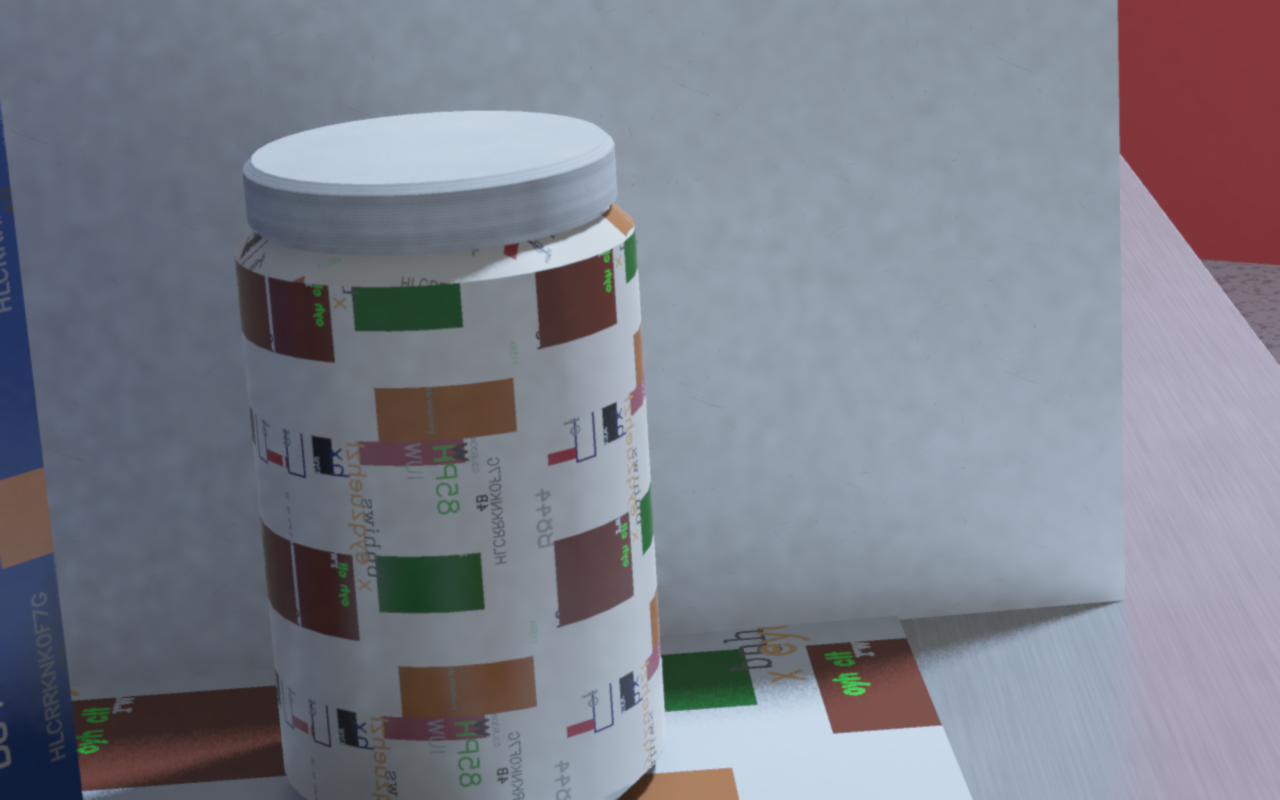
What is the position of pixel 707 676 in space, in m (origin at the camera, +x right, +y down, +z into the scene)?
(0.016, 0.067, 0.726)

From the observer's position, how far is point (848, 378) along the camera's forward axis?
2.428 feet

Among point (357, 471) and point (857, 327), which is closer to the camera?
point (357, 471)

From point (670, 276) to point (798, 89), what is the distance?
0.055 m

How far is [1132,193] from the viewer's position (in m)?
1.207

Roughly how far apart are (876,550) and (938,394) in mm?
43

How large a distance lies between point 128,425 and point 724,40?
171 mm

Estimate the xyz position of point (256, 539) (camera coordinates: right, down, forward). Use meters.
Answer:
(-0.094, 0.034, 0.738)

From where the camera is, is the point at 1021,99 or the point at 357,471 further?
the point at 1021,99

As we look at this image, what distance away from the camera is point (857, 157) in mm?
725

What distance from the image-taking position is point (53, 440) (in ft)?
2.382

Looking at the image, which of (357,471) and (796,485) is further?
(796,485)

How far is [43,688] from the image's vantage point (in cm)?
62.9

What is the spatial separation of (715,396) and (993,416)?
0.230ft

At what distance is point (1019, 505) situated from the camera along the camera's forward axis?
0.753m

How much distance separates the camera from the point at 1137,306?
1.039 m

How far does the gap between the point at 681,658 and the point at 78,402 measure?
160 millimetres

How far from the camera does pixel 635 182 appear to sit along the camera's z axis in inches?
28.41

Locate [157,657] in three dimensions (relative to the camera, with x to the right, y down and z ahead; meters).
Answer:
(-0.120, 0.064, 0.744)

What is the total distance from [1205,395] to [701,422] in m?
0.250

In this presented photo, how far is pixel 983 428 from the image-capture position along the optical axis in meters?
0.747
